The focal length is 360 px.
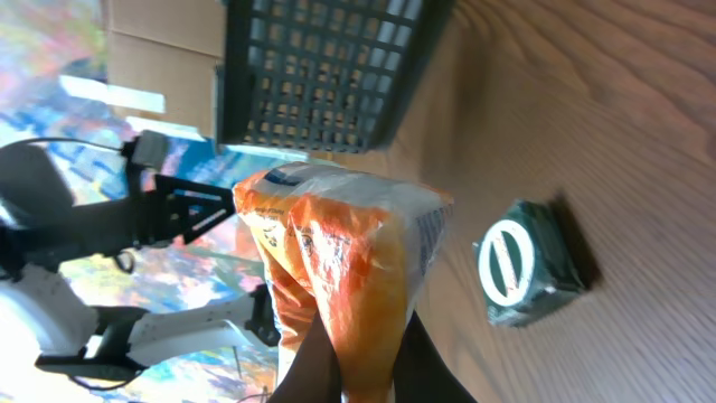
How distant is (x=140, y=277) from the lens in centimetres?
130.5

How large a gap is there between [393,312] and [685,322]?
164 mm

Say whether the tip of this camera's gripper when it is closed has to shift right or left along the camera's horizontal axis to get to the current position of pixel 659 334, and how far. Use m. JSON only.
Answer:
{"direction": "right", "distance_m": 0.140}

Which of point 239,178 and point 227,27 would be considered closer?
point 227,27

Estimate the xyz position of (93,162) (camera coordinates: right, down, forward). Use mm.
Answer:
(-732, -104, 1008)

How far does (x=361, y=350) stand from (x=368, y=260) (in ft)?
0.060

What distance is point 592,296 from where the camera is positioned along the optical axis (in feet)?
0.661

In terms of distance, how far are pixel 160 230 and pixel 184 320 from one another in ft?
0.723

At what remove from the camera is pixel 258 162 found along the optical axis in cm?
103.8

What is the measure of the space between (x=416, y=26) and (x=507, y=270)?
0.359 meters

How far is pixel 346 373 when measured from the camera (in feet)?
0.237

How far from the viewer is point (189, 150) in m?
1.014

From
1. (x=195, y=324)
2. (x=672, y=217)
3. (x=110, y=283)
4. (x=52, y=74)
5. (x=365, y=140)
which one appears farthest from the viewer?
(x=110, y=283)

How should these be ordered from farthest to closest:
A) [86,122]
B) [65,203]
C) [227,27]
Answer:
1. [86,122]
2. [227,27]
3. [65,203]

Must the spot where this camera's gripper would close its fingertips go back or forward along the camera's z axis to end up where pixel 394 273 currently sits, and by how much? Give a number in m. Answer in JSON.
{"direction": "back", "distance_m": 0.025}

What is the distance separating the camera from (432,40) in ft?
1.605

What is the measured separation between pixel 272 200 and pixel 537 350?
0.723 feet

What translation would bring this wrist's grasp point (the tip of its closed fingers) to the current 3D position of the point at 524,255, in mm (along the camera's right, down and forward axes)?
(105, 0, 129)

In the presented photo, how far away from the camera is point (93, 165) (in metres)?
1.011

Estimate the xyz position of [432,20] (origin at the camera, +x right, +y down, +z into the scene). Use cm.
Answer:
(10.1, -23.3, 46.9)

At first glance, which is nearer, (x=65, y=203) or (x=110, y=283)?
(x=65, y=203)

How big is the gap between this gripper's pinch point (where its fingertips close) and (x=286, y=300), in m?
0.021

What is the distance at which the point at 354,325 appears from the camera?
0.071 m

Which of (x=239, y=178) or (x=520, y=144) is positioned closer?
(x=520, y=144)

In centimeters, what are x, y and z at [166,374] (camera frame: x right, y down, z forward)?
(-89.7, 83.0, 171.0)

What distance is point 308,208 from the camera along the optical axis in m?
0.081

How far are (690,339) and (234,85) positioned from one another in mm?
502
